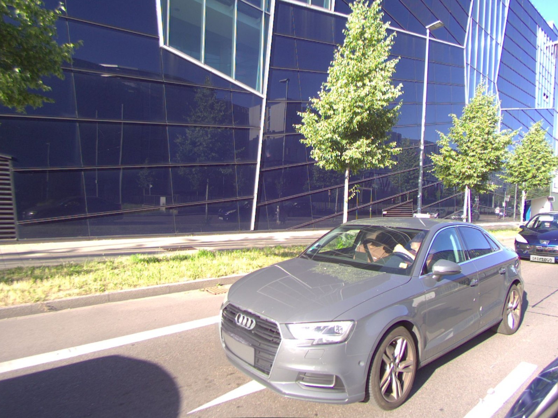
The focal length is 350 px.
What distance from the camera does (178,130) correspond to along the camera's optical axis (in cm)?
1180

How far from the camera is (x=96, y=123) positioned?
33.2 ft

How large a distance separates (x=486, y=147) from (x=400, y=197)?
17.3 ft

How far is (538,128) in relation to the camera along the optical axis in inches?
946

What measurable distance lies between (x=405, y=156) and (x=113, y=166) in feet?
56.3

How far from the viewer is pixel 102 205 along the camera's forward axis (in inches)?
406

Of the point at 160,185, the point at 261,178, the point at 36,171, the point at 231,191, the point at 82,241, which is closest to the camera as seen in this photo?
the point at 36,171

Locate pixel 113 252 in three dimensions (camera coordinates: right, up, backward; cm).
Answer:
(-410, -103, -846)

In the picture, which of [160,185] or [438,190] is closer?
[160,185]

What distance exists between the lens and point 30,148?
9.04 meters

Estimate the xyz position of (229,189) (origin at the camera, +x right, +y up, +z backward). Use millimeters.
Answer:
(-1909, 728, -13291)

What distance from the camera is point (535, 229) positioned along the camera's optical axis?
11.0 meters

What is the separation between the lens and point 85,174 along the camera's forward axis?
9.94 meters

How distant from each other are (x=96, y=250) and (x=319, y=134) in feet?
21.8

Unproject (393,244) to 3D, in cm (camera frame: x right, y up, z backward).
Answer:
(143, -43, -438)

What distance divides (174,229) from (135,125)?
3512 mm

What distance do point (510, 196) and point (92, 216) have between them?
3838cm

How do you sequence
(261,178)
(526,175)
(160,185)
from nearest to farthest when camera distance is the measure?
(160,185) → (261,178) → (526,175)

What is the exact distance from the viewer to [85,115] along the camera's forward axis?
32.6 feet

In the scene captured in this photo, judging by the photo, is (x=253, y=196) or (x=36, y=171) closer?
(x=36, y=171)

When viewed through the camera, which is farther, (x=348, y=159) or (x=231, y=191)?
(x=231, y=191)

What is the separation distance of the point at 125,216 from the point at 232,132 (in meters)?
4.98

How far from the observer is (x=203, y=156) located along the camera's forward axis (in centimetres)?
1250
